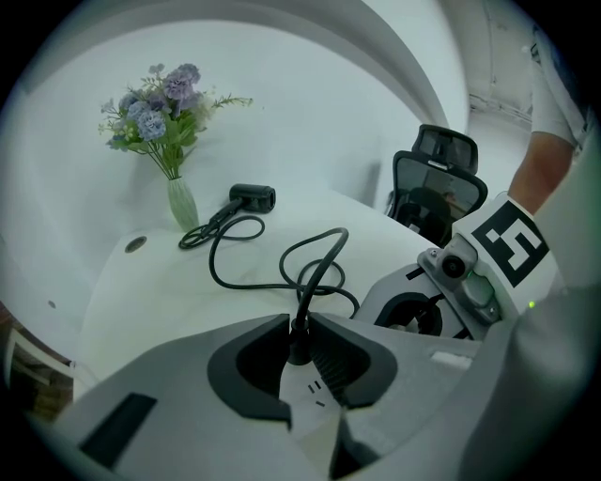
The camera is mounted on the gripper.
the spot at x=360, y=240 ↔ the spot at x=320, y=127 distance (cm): 46.0
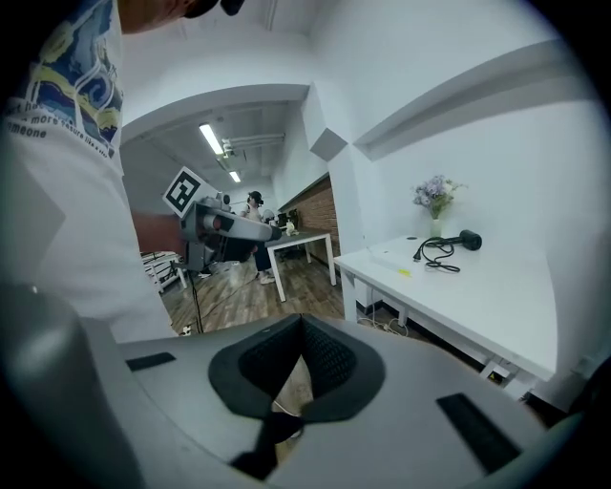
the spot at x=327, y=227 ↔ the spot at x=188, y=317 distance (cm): 246.3
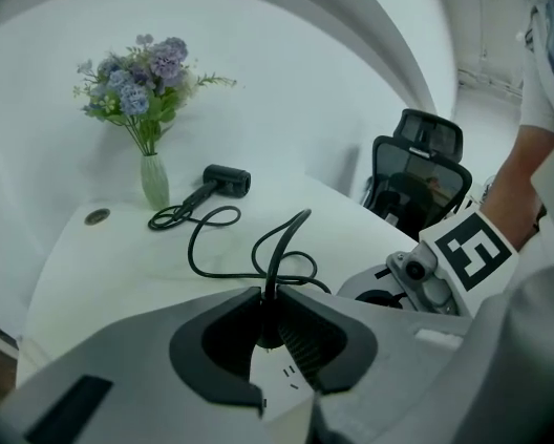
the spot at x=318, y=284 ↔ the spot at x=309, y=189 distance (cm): 37.7
